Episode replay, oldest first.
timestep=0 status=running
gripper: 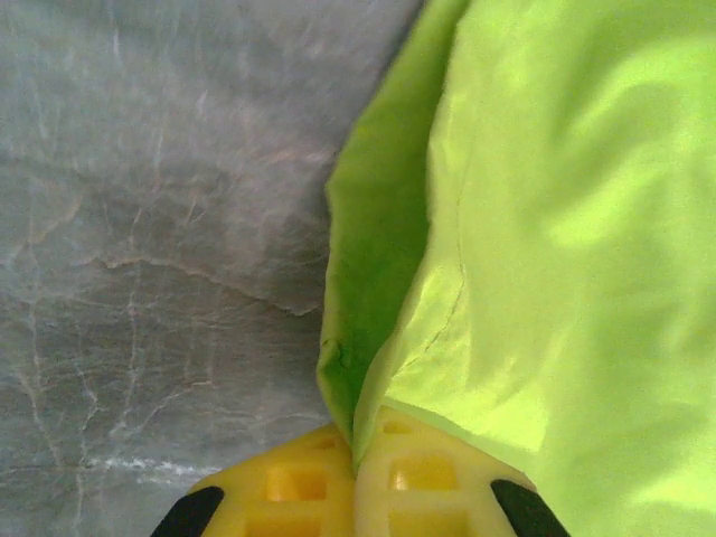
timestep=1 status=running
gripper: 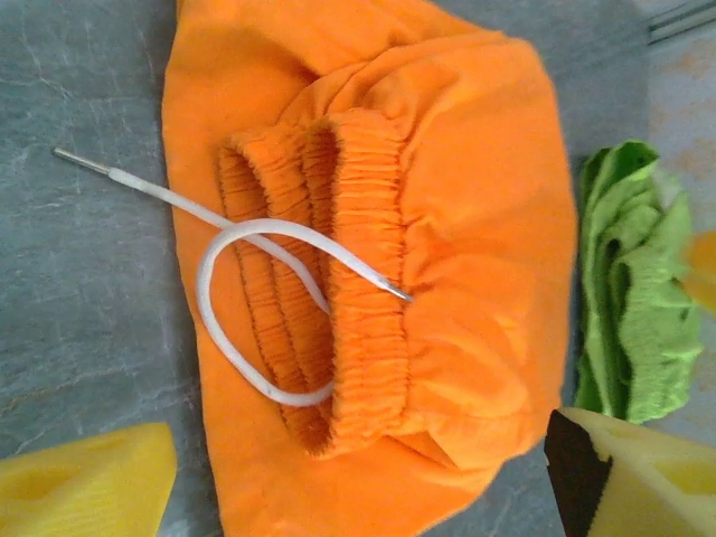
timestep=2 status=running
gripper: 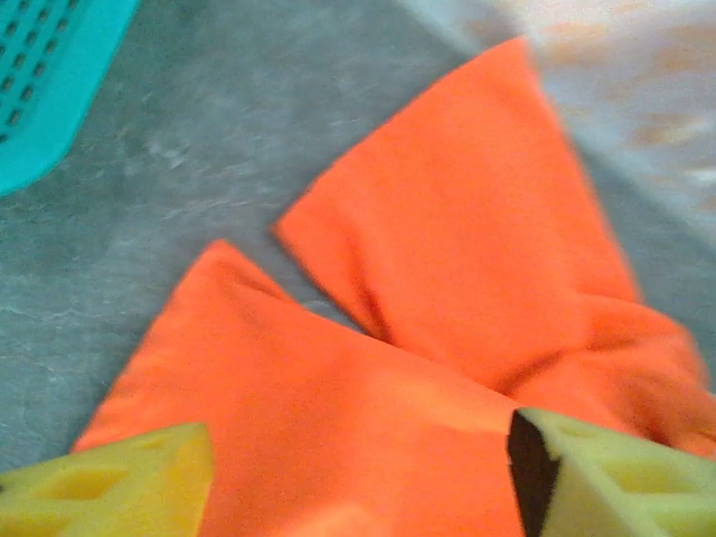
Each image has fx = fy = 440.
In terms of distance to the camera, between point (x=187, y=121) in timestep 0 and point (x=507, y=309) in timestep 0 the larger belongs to point (x=507, y=309) in timestep 0.
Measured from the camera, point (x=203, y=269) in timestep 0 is 11cm away.
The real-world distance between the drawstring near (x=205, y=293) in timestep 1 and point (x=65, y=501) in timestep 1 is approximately 12cm.
